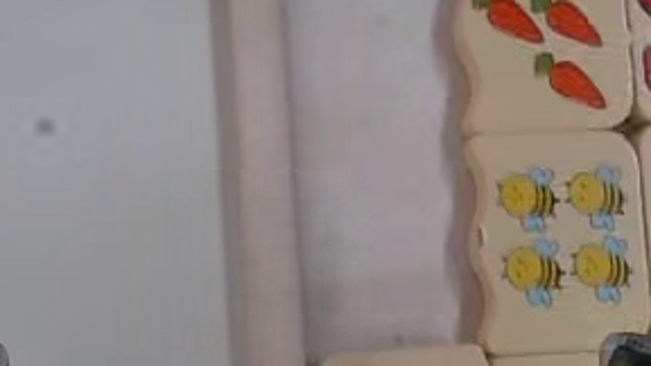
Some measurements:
**width of the tile seen at (559, 256)?
(A) 5.0 inches
(B) 1.1 inches
(C) 0.5 inches
(D) 2.4 inches**
B

**What's the distance from my viewpoint to the tile seen at (559, 256)?
(A) 3.6 inches
(B) 2.3 inches
(C) 5.5 inches**
C

